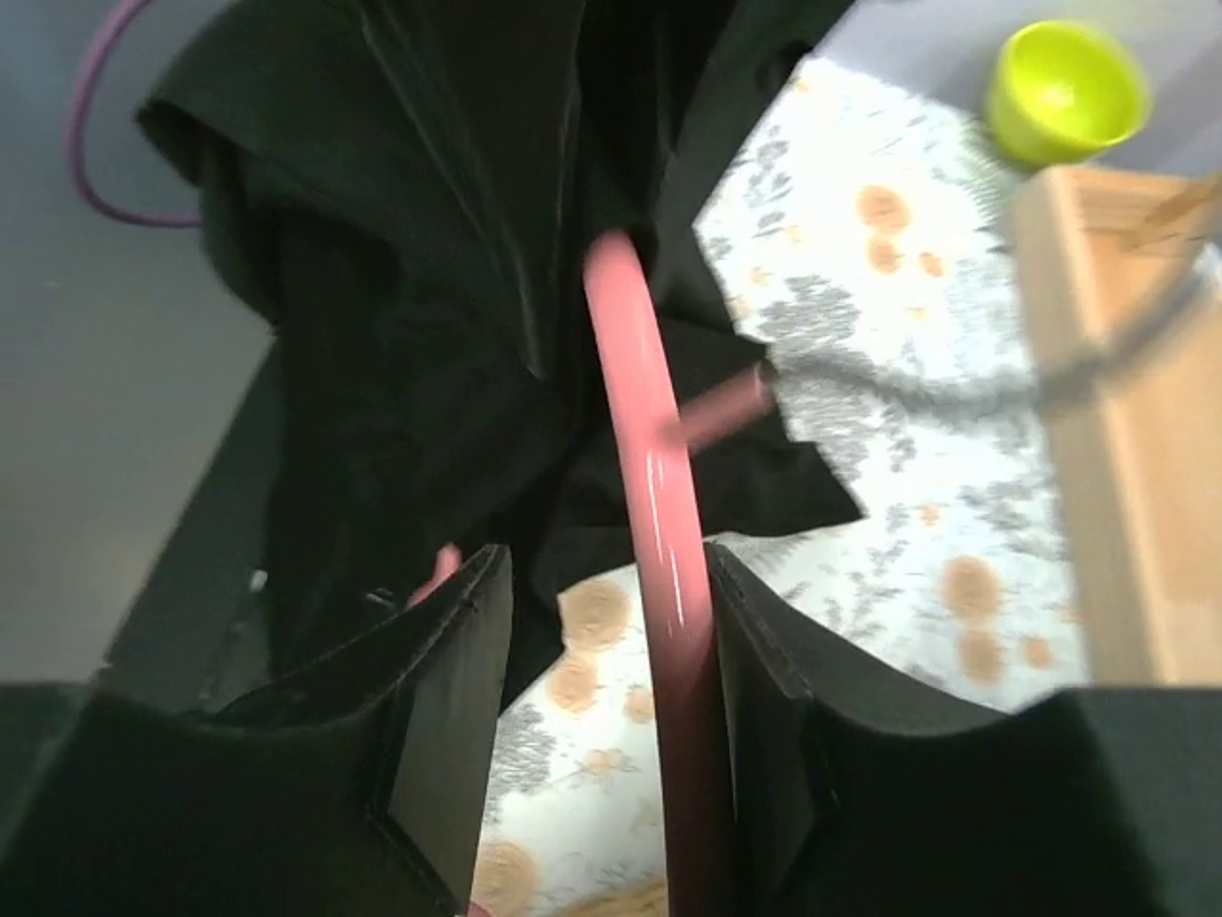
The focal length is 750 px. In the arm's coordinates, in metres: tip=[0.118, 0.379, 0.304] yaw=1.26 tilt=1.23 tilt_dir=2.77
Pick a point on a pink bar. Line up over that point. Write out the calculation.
Pink bar: at (659, 553)
Spot straight below the gripper: (604, 563)
Error right in the image ≈ 0.002 m
Error up in the image ≈ -0.007 m
Image right, in the arm's axes = (cos(yaw), sin(yaw)) = (cos(1.26), sin(1.26)) = (0.306, 0.952)
Image up, in the arm's axes = (-sin(yaw), cos(yaw)) = (-0.952, 0.306)
Move = error right * image right + error up * image up = 0.002 * (0.306, 0.952) + (-0.007) * (-0.952, 0.306) = (0.007, 0.000) m
New position = tip + move = (0.118, 0.379) + (0.007, 0.000) = (0.125, 0.379) m
Length of the move = sqrt(0.007^2 + 0.000^2) = 0.007 m
Lined up before moving (within 0.02 m)? 0.007 < 0.02, so yes
